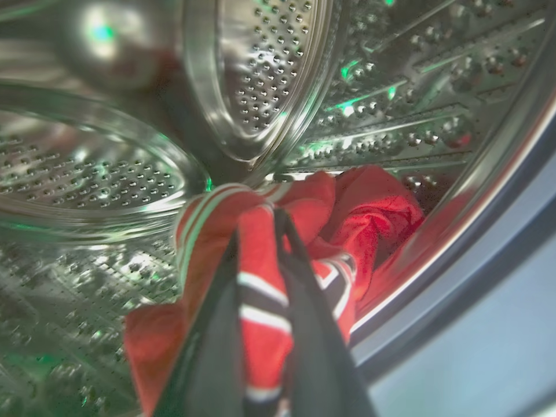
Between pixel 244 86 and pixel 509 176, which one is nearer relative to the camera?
pixel 509 176

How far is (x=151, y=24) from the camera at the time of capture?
0.288 metres

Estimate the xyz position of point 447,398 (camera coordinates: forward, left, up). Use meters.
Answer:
(0.174, -0.103, -0.116)

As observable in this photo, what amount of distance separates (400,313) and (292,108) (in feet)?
1.056

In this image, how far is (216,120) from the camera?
0.394 meters

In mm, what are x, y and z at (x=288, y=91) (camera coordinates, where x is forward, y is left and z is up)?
(412, -15, 169)

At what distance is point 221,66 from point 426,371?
370 millimetres

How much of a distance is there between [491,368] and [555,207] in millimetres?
98

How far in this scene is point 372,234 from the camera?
0.258m

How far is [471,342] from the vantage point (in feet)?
0.583

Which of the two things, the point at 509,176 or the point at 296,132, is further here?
the point at 296,132

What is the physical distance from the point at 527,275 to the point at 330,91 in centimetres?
33.1

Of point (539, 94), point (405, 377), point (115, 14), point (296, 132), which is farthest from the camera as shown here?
point (296, 132)

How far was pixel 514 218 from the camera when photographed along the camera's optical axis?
0.543ft

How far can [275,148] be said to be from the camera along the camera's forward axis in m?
0.451

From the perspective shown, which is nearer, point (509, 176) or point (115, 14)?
point (509, 176)

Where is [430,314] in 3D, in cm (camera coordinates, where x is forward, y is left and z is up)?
(20.0, -10.6, -7.4)

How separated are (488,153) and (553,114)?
0.047m

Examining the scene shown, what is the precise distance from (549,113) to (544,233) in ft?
0.208

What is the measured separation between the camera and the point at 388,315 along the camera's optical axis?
0.220 meters

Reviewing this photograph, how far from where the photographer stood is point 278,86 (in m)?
0.400

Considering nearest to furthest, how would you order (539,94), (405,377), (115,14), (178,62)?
1. (539,94)
2. (405,377)
3. (115,14)
4. (178,62)

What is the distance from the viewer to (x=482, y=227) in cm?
18.5
